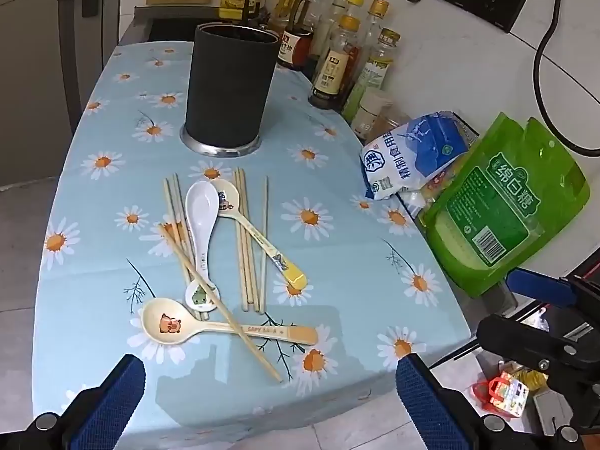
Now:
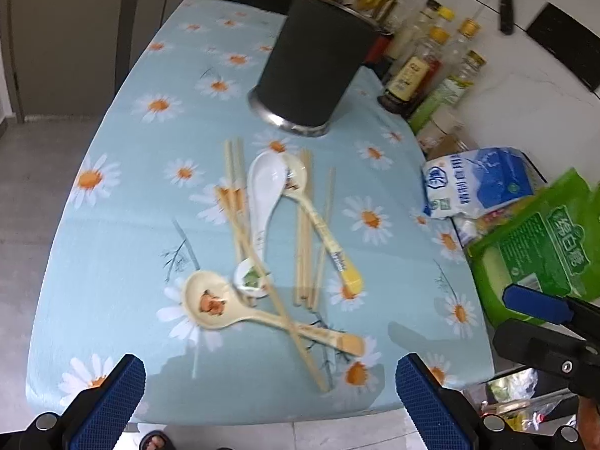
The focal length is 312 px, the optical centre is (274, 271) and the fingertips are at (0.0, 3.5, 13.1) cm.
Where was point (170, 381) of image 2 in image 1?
[147, 394]
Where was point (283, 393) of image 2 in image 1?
[246, 390]
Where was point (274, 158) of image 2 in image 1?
[206, 186]
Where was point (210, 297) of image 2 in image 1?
[168, 319]
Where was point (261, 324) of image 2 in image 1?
[214, 333]
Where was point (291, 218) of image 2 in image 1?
[231, 235]
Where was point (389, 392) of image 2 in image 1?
[350, 372]
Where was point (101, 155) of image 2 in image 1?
[62, 219]
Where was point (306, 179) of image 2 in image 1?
[239, 197]
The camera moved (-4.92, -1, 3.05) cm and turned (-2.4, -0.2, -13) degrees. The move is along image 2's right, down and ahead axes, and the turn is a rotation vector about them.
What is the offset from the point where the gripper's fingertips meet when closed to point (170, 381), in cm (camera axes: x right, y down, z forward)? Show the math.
Same point in image 1: (147, 394)
Lens distortion: too large to triangulate
Estimated depth: about 19.3 cm
Right of the camera: about -7.0 cm
Down from the camera: about 7.4 cm
Offset = (right, down, depth) - fingertips = (-7.0, 7.4, 19.3) - (0.0, 3.5, 13.1) = (-7.0, 3.9, 6.2) cm
Is that point where the fingertips would close? no
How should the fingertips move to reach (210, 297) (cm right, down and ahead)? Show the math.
Same point in image 1: (168, 319)
Lens distortion: too large to triangulate
Estimated depth: about 22.8 cm
Right of the camera = (x - centre x) * depth / focal length = (210 - 274) * 22.8 / 312 = -4.7 cm
Down from the camera = (y - centre y) * depth / focal length = (297 - 271) * 22.8 / 312 = 1.9 cm
Offset = (right, down, depth) - fingertips = (-4.7, 1.9, 22.8) - (0.0, 3.5, 13.1) = (-4.7, -1.6, 9.7) cm
Is that point where the fingertips would close? no
